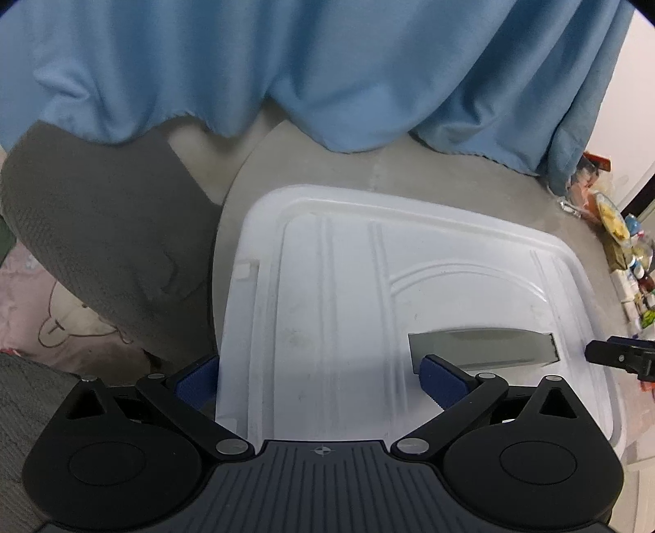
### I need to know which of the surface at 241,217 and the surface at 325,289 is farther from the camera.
The surface at 241,217

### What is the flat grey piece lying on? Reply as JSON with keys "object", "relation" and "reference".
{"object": "flat grey piece", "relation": "on", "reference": "white plastic lid"}

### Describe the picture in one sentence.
A black two-fingered gripper is over a white plastic lid on a pale surface, with a blue cloth hanging behind, a grey chair-like object on the left and assorted items on the right.

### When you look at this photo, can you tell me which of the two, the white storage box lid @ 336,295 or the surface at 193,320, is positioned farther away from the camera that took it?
The surface at 193,320

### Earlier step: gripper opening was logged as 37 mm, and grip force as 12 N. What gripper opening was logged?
The logged gripper opening was 37 mm.

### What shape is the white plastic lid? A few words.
Rectangle with rounded corners

